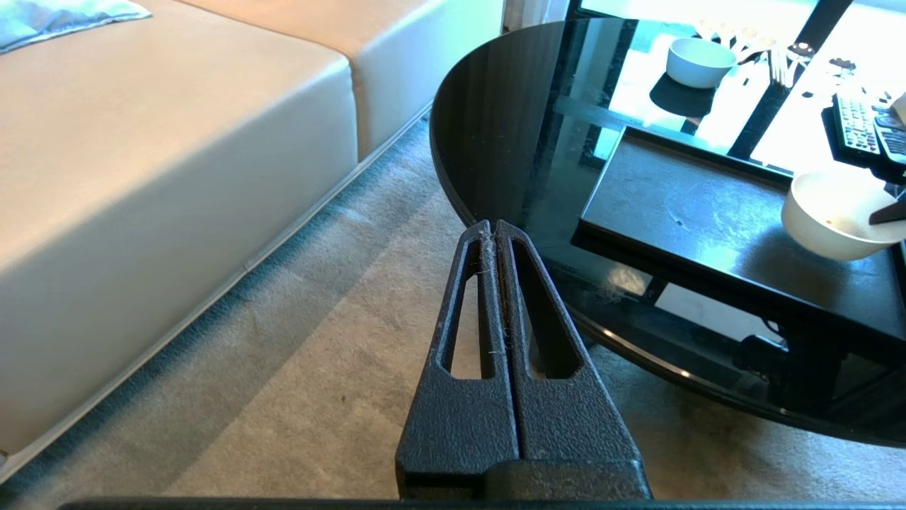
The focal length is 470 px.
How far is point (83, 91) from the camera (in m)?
0.72
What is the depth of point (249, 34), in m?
0.93
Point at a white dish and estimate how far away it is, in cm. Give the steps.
Location: (699, 59)
Edges: (668, 57), (729, 69)
Span in the image = sqrt((729 - 668)^2 + (69 - 57)^2) = 62 px
Physical span: about 10.5 cm
Depth = focal length * physical span / span in the image = 470 * 10.5 / 62 = 79.6 cm
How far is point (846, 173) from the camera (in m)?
0.55
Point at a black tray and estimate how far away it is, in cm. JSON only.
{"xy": [681, 214], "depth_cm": 57.8}
